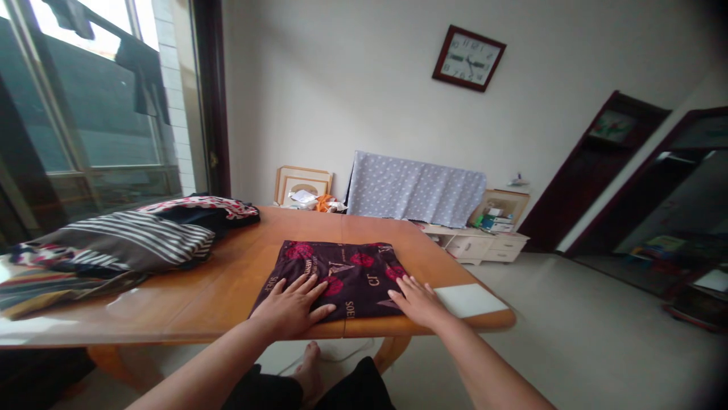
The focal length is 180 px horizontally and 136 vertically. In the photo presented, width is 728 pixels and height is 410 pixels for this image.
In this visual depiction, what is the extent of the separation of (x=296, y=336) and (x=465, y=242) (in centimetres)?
198.4

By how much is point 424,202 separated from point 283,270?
1.547m

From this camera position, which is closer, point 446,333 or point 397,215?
point 446,333

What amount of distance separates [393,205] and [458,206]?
0.697 metres

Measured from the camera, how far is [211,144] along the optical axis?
1.249 metres

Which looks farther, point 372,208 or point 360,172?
point 372,208

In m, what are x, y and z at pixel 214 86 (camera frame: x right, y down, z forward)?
(-0.913, -0.991, 1.099)

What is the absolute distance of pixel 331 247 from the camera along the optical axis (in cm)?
62.5

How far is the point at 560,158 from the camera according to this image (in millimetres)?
2039

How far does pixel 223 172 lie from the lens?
1.413 metres

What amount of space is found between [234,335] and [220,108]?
164.6 centimetres

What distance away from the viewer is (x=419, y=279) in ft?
1.791

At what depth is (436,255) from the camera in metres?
0.707

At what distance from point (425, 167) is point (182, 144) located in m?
1.853

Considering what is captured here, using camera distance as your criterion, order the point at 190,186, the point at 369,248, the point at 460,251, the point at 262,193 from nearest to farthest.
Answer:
the point at 369,248, the point at 190,186, the point at 262,193, the point at 460,251

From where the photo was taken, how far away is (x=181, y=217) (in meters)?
0.570

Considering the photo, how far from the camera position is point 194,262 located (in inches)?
19.17

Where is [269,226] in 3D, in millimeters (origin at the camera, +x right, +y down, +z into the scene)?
(-413, 93, 781)

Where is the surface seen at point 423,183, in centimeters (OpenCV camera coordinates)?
(53.3, -32.5, 166.7)

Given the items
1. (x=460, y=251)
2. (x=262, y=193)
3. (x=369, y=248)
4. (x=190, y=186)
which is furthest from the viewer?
(x=460, y=251)

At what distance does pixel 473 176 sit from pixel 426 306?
1.802 m

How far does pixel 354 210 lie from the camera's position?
166.8 cm

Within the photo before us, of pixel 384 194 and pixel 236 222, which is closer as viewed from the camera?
pixel 236 222
